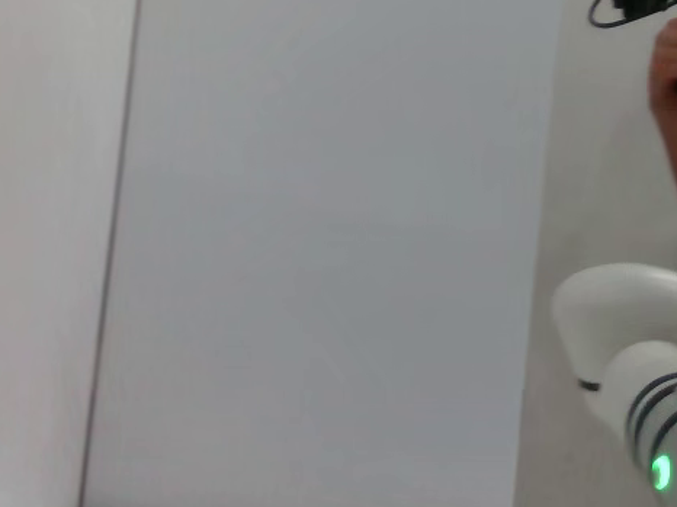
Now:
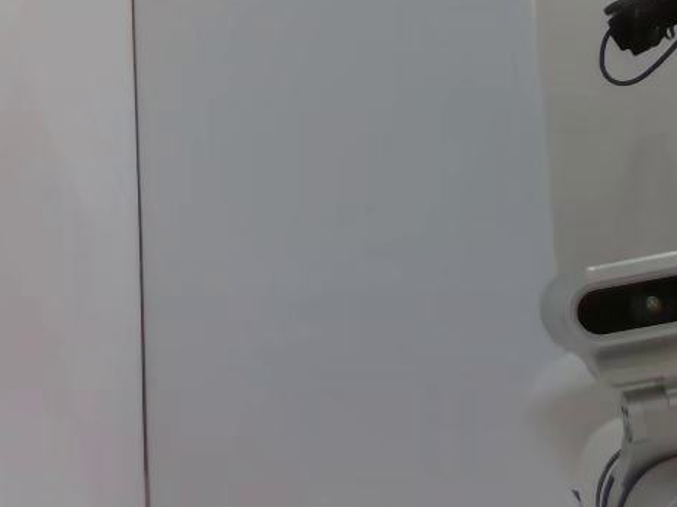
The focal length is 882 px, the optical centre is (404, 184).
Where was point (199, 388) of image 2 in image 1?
[163, 277]
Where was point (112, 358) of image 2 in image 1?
[81, 232]
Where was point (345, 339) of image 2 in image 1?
[317, 254]
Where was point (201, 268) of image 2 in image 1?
[183, 157]
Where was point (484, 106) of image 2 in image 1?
[498, 47]
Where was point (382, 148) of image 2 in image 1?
[388, 71]
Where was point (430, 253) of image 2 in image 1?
[417, 184]
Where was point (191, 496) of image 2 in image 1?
[137, 380]
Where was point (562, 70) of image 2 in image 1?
[565, 24]
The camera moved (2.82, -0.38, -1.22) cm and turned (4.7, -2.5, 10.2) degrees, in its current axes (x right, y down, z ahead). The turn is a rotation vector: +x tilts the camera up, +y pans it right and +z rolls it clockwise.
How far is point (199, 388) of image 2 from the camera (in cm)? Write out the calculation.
Same point in image 1: (163, 277)
Lens distortion: small
Corrected for the turn = (163, 277) rotated by (-4.7, 2.5, -10.2) degrees = (227, 387)
Parallax in x = 227 - 199 = 28 px
Pixels from centre = 227 - 404 = -177 px
Depth = (focal length * move right - pixels from centre * move ahead) / parallax = (882 * 2.82 - (-177) * (-1.22)) / 28 = (2487.24 - 215.94) / 28 = 2271.3 / 28 = 81.1 cm
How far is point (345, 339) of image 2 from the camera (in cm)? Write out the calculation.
Same point in image 1: (317, 254)
Lens distortion: small
Corrected for the turn = (317, 254) rotated by (-4.7, 2.5, -10.2) degrees = (375, 338)
Parallax in x = 375 - 345 = 30 px
Pixels from centre = 375 - 404 = -29 px
Depth = (focal length * move right - pixels from centre * move ahead) / parallax = (882 * 2.82 - (-29) * (-1.22)) / 30 = (2487.24 - 35.38) / 30 = 2451.86 / 30 = 81.7 cm
